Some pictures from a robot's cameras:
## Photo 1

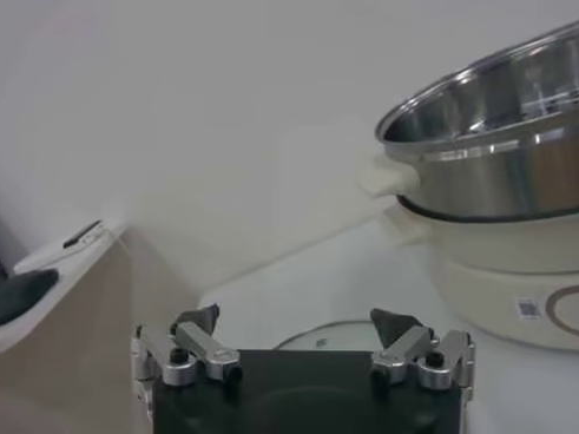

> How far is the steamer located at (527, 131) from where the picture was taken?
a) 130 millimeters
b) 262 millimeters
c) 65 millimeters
b) 262 millimeters
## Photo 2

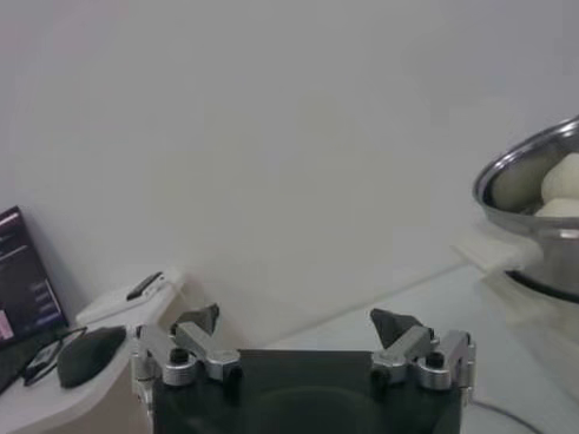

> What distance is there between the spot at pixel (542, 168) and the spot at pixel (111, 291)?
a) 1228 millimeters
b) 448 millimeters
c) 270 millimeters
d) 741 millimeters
d) 741 millimeters
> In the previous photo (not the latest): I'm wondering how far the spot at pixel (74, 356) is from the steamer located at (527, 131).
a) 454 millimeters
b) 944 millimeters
b) 944 millimeters
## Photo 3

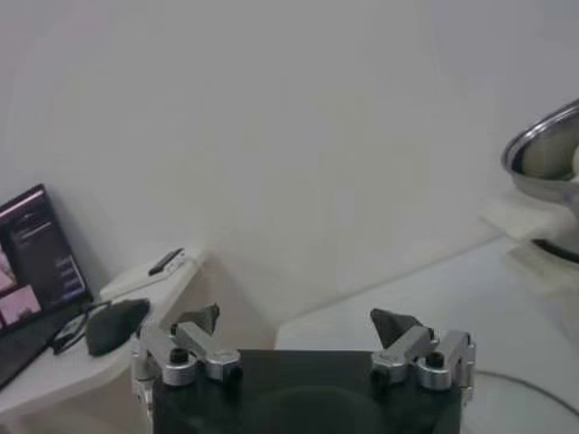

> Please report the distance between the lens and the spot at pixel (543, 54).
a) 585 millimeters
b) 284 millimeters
a) 585 millimeters
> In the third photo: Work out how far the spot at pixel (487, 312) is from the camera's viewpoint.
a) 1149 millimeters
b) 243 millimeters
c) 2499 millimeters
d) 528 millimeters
d) 528 millimeters
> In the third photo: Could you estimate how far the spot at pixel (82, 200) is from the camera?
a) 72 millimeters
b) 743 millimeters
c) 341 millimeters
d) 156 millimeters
b) 743 millimeters
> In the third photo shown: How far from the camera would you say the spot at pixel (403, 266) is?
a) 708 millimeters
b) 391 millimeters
a) 708 millimeters
